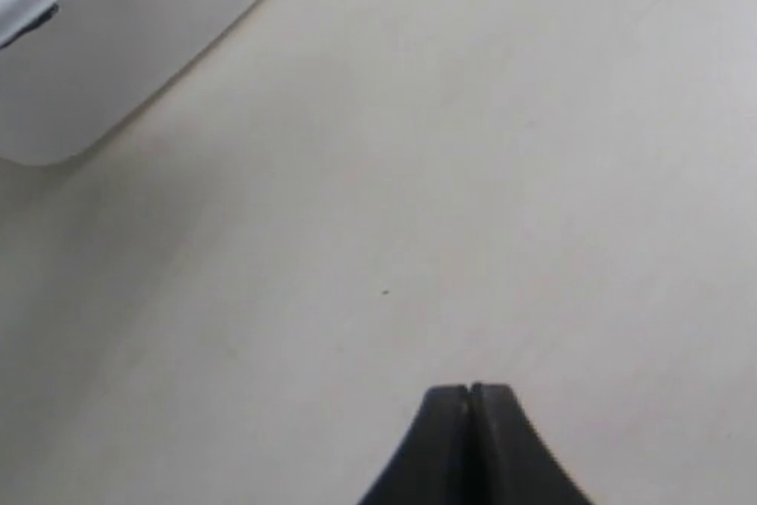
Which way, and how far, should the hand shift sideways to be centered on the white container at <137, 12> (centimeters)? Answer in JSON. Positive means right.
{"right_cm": -11.2}
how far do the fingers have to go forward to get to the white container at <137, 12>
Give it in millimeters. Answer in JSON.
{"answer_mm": 167}
